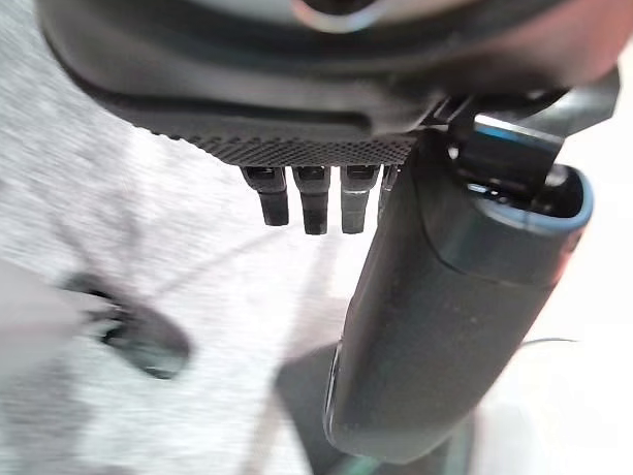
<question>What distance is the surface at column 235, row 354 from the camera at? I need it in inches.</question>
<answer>About 18.7 in.</answer>
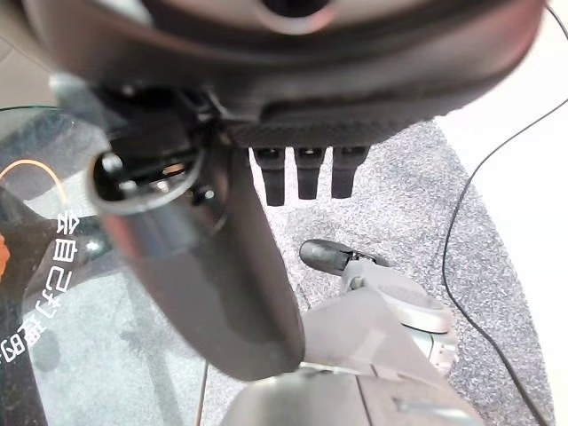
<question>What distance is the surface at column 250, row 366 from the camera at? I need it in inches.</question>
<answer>About 4.3 in.</answer>
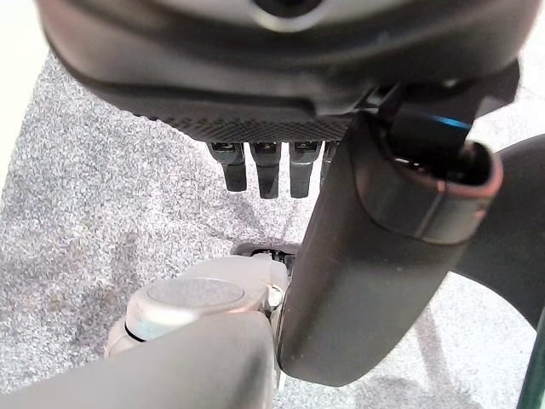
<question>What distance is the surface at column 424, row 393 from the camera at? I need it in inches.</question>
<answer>About 18.8 in.</answer>
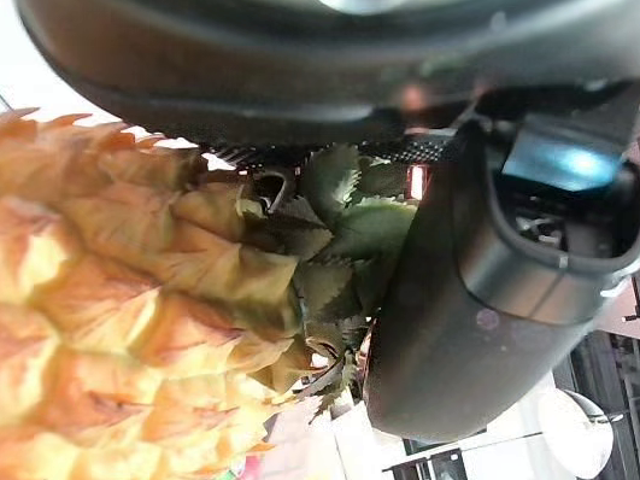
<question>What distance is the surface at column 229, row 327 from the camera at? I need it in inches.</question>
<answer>About 2.9 in.</answer>
